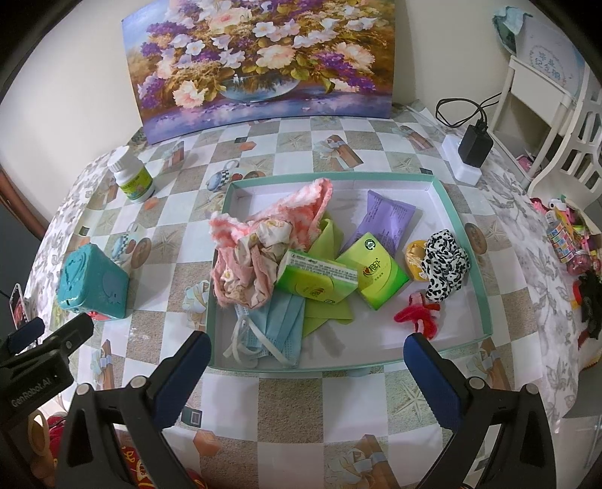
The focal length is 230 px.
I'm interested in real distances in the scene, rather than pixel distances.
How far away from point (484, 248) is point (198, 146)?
1.793ft

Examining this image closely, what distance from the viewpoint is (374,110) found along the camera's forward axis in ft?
1.328

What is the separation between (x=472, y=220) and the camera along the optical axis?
0.283 m

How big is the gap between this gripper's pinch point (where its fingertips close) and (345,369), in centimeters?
9.4

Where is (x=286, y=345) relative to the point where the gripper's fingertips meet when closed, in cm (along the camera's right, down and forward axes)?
(-1.9, 4.0, 8.3)

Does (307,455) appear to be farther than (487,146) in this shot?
No

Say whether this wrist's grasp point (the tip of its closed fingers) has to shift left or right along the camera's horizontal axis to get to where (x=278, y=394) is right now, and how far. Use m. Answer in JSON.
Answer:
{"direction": "left", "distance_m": 0.026}

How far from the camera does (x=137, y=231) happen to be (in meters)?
0.306

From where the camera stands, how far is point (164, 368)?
0.072 metres

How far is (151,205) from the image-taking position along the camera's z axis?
1.089ft

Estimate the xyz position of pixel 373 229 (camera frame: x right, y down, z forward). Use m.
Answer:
(0.077, -0.040, 0.250)

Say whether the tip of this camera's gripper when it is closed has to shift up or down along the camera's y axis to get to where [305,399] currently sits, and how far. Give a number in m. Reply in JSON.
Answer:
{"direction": "down", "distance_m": 0.091}

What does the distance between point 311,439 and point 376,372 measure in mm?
91

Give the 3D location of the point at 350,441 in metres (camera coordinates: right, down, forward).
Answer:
(0.043, 0.167, 0.169)

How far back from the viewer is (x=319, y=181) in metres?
0.252

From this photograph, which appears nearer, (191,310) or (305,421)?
(305,421)

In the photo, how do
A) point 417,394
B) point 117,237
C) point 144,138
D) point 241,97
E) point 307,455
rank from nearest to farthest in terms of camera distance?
point 307,455 < point 417,394 < point 117,237 < point 241,97 < point 144,138

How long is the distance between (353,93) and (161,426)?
1.803ft

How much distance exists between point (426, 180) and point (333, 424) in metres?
0.331

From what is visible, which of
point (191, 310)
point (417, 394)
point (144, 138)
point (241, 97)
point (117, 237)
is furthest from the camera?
point (144, 138)

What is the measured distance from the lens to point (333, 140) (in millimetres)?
367

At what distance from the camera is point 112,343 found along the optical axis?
0.725 feet

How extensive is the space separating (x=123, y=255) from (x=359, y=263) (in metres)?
0.347

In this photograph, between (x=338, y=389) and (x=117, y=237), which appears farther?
(x=117, y=237)

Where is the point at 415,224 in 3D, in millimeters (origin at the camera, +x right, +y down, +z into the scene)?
(144, -54, 277)

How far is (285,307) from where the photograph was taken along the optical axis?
8.47 inches

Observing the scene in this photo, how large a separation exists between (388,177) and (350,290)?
0.188 metres
